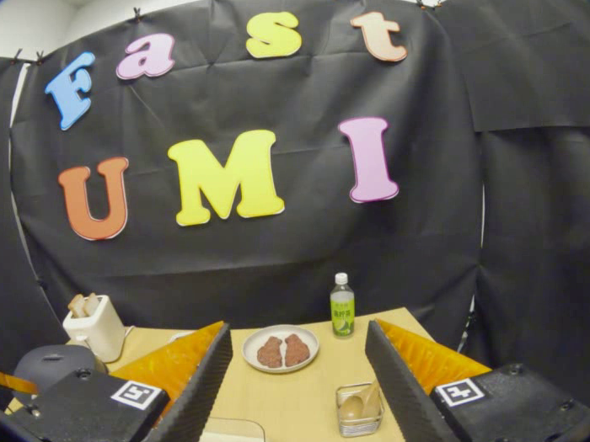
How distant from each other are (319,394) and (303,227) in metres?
0.57

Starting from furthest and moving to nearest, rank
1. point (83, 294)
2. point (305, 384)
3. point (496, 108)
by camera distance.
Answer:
point (83, 294), point (496, 108), point (305, 384)

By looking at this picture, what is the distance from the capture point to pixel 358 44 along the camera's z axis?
81.2 cm

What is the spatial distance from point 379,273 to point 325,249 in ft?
0.74

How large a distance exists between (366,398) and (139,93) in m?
1.16

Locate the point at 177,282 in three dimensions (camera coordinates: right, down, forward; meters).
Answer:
(-0.405, 0.241, 0.849)

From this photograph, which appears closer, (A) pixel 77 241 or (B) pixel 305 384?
(B) pixel 305 384

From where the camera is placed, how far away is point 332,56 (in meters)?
0.81

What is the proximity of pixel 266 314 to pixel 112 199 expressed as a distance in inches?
27.94

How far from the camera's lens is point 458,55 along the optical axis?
779mm

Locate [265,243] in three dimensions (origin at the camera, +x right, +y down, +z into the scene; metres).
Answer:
(-0.094, 0.084, 0.870)

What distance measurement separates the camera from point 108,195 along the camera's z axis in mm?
767

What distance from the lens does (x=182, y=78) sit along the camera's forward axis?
763 mm

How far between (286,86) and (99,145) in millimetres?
700

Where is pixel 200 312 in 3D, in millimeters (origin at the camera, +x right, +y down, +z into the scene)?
(-337, 372, 871)

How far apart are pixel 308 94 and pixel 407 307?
964mm

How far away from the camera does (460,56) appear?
772mm

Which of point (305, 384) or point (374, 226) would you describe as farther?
point (374, 226)

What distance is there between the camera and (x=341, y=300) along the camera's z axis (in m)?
0.65

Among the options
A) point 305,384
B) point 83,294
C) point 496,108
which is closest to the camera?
point 305,384

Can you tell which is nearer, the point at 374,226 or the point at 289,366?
the point at 289,366

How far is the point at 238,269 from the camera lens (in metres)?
0.86

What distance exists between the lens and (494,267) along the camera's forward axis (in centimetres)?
83.2
